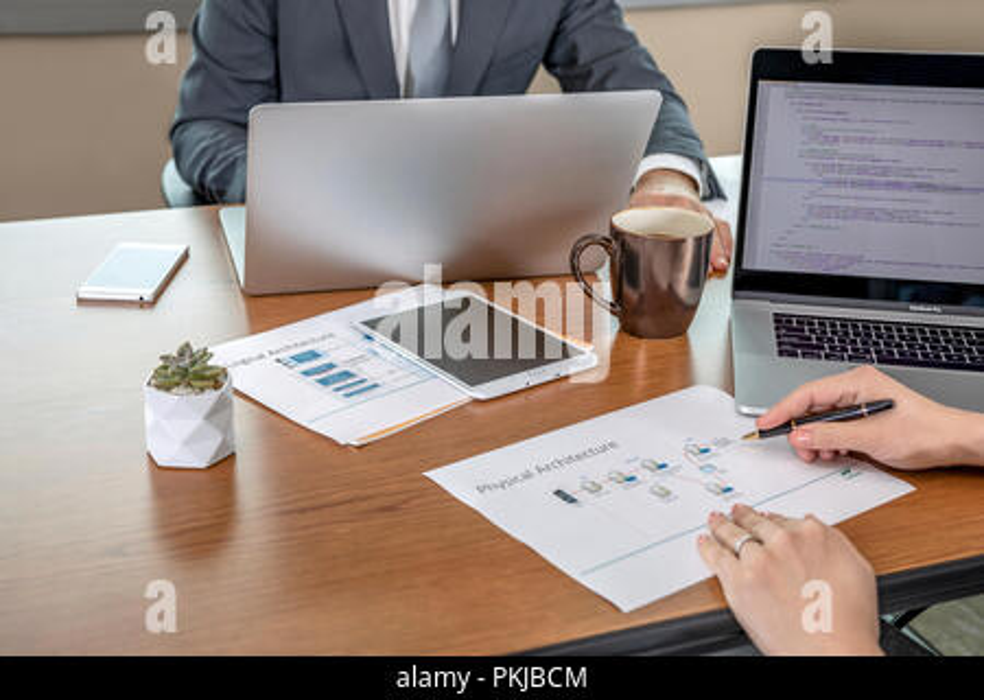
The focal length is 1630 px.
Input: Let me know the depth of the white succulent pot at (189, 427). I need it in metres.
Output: 1.140 metres
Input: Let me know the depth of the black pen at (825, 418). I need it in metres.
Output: 1.177 metres
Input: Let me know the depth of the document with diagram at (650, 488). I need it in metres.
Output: 1.133 metres
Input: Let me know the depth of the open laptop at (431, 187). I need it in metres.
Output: 1.384 metres
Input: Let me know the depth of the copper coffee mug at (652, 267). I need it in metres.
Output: 1.328 metres
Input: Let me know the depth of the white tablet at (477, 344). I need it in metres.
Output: 1.317 metres
